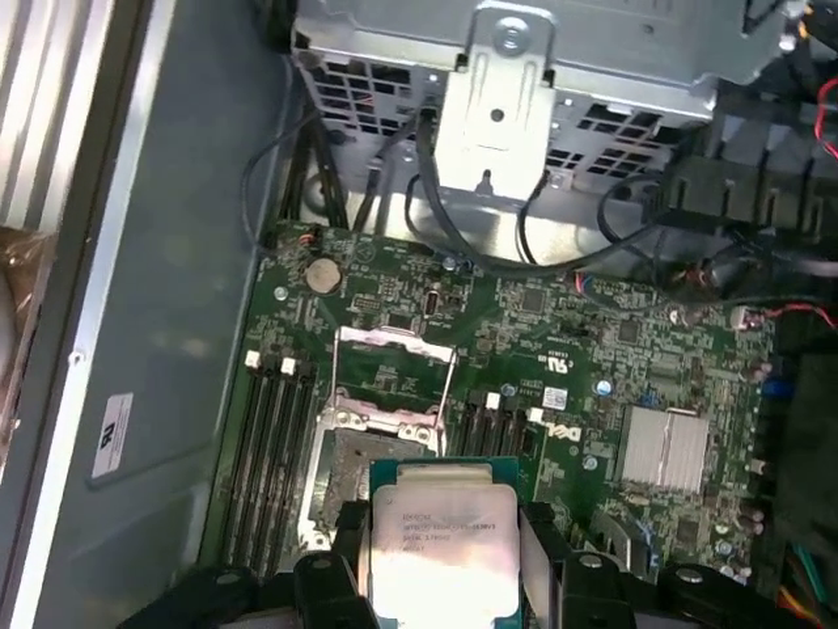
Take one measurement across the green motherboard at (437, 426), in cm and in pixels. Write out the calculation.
Physical size ≈ 30.2 cm
Opposite edges: (232, 389), (747, 482)
Apparent size = √((747 − 232)² + (482 − 389)²) = 523 px
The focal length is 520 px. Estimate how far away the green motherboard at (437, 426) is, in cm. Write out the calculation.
Depth = focal length × physical size / apparent size = 520 × 30.2 / 523 = 30.0 cm
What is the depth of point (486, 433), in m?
0.29
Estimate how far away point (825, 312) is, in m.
0.26
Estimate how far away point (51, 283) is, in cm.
15.7
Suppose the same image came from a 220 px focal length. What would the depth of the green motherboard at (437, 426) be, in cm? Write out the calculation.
Depth = focal length × physical size / apparent size = 220 × 30.2 / 523 = 12.7 cm
